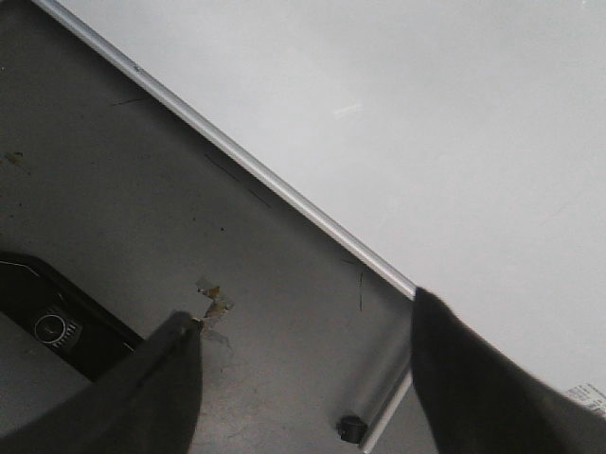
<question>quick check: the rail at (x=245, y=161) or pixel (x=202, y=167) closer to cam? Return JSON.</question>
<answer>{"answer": "rail at (x=245, y=161)"}</answer>
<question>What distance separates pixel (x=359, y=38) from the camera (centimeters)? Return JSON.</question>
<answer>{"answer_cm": 33.3}</answer>
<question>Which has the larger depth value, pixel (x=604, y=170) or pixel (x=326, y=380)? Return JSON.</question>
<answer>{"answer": "pixel (x=326, y=380)"}</answer>
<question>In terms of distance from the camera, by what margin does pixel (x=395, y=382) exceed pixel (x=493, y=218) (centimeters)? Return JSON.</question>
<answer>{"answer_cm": 68.2}</answer>
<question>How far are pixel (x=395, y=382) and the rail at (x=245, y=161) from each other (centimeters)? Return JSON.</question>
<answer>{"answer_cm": 78.8}</answer>
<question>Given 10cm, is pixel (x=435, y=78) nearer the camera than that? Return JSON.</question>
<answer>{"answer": false}</answer>
